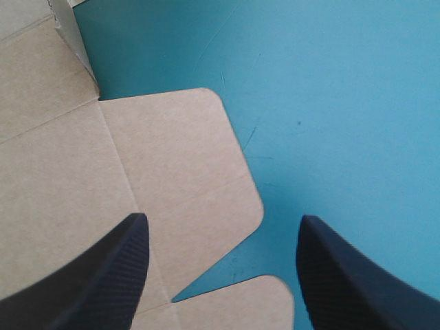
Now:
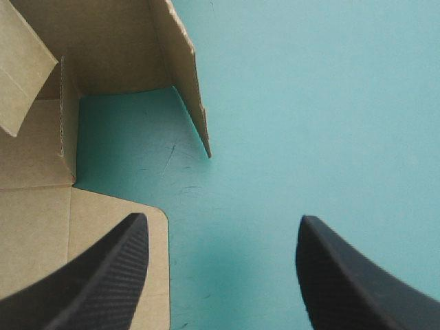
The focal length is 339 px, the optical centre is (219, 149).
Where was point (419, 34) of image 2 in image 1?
out of view
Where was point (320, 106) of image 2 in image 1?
out of view
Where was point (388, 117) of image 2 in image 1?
out of view
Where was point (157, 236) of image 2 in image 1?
[222, 239]
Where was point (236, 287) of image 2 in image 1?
hidden
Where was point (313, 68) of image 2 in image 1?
out of view
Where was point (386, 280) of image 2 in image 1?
on the gripper
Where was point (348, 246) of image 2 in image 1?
on the gripper
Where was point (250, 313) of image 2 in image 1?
out of view
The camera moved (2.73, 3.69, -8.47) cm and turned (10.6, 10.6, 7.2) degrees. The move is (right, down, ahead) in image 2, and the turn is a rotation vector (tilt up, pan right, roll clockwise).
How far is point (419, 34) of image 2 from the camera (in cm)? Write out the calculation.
Same point in image 1: out of view, so can't triangulate
Depth by eye ~ 40.6 cm
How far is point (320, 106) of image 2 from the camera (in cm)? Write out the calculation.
Same point in image 1: out of view, so can't triangulate
Depth by eye ~ 37.9 cm
